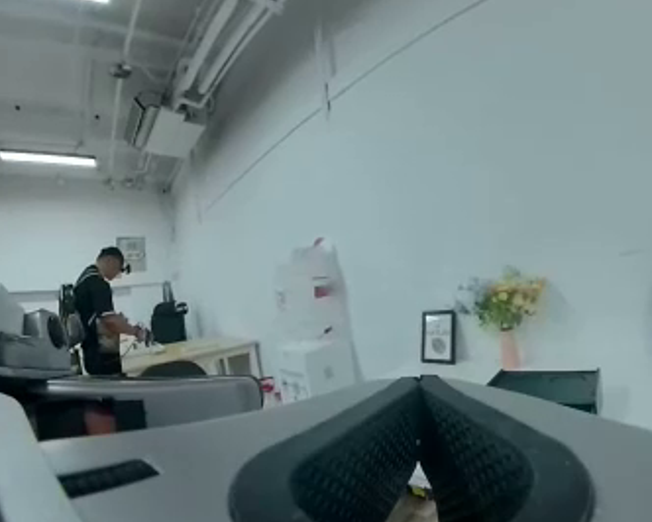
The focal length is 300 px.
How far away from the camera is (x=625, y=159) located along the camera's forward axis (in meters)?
0.530

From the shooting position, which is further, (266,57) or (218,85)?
(218,85)

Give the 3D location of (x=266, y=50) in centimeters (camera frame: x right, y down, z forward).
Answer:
(-64.3, -185.4, 237.5)

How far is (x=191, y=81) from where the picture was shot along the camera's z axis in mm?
2172

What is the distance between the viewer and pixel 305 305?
4.928 feet

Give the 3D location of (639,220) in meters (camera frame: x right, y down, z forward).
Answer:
(0.851, -0.094, 0.519)

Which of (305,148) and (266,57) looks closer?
(305,148)

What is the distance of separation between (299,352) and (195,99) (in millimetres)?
2354

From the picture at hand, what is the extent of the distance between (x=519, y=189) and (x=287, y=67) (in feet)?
6.491

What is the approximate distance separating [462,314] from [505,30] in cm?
112.1

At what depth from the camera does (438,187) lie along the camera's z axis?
1.072 meters

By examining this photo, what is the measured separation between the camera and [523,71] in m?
0.745

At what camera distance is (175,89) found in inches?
95.89

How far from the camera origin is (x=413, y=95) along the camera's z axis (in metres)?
1.138

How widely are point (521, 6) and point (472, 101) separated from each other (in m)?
0.434

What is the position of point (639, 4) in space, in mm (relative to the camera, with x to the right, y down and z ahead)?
(911, -814, 375)

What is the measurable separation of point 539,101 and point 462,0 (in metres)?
0.632

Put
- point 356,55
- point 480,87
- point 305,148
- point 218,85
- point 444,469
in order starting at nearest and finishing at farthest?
point 444,469
point 480,87
point 356,55
point 305,148
point 218,85

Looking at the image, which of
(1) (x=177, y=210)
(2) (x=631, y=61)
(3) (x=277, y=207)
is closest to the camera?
(2) (x=631, y=61)

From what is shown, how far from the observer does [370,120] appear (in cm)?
135.9

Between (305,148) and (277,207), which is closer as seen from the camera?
(305,148)

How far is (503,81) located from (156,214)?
5.659m

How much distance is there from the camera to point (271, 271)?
2223 millimetres
